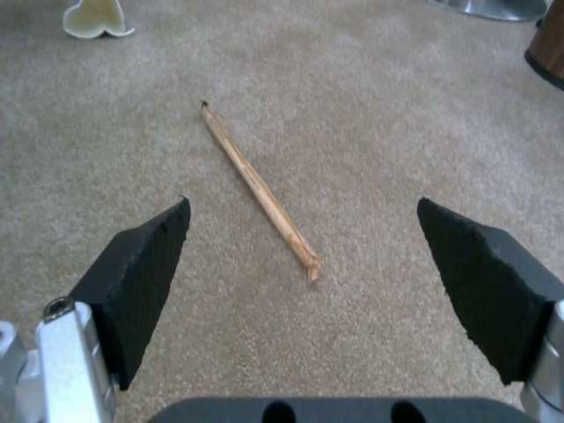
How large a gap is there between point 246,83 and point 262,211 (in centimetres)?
23.7

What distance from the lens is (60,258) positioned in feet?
0.964

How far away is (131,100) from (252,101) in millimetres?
190

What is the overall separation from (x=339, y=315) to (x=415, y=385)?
0.082 meters

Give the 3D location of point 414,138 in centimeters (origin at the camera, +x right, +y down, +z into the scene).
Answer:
(22.3, -9.1, 47.5)

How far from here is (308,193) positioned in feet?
1.245

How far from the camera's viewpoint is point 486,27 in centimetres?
77.2

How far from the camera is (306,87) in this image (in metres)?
0.522

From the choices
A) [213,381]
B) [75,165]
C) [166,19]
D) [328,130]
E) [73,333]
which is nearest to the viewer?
[73,333]

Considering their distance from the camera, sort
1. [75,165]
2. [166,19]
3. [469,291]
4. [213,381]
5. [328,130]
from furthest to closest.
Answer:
[166,19] → [328,130] → [75,165] → [213,381] → [469,291]

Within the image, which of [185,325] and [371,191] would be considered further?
[371,191]

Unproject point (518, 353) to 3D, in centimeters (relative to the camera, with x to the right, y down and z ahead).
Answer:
(6.5, 2.9, 7.7)

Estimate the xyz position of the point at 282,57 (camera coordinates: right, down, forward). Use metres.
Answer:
(0.003, -0.232, 0.573)

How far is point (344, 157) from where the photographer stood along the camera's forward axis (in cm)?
42.9

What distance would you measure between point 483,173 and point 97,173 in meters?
0.560

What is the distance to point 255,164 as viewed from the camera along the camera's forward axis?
1.308 ft

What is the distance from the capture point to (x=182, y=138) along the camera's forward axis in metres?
0.411

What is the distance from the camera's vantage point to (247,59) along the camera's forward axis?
55.4 cm

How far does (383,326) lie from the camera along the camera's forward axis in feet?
0.941

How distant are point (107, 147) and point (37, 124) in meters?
0.106

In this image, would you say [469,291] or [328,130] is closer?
[469,291]

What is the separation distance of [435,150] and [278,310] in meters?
0.344

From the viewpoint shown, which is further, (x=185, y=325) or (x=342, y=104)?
(x=342, y=104)
